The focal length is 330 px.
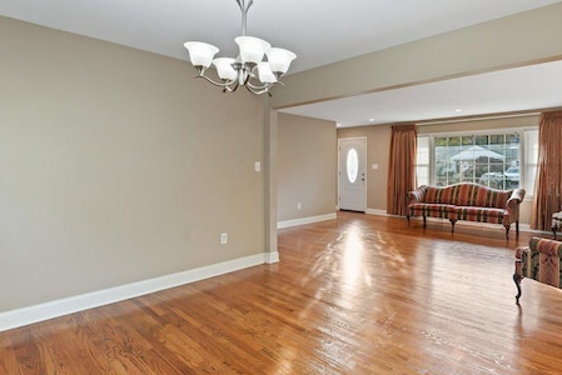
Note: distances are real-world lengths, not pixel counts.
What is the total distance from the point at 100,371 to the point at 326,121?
6.64 metres

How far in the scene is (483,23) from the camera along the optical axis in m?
2.40

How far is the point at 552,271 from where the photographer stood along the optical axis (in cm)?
259

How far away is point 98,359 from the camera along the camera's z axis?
246cm

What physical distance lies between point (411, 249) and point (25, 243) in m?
4.54

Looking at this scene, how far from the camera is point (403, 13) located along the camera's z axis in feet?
7.72

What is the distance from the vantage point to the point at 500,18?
231 centimetres

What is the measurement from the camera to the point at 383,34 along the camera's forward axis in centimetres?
275

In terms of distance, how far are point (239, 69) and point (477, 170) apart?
21.8 feet

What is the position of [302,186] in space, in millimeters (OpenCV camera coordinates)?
(529, -27, 7502)

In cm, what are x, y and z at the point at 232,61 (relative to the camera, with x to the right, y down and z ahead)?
(-30, -80, 213)

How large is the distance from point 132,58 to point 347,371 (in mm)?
3383

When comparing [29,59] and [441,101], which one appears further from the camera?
[441,101]

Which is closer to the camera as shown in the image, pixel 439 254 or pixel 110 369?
pixel 110 369

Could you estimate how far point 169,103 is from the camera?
3.72 m

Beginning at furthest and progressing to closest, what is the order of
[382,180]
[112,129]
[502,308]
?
1. [382,180]
2. [112,129]
3. [502,308]

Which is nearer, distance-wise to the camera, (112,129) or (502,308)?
(502,308)

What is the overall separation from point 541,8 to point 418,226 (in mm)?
5209

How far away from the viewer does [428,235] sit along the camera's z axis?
19.3ft

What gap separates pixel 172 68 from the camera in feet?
12.2

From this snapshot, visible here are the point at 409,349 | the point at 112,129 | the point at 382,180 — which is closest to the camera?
the point at 409,349

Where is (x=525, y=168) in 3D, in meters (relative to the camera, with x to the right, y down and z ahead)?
(4.97, -0.39, 6.11)

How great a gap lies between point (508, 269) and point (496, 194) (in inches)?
111
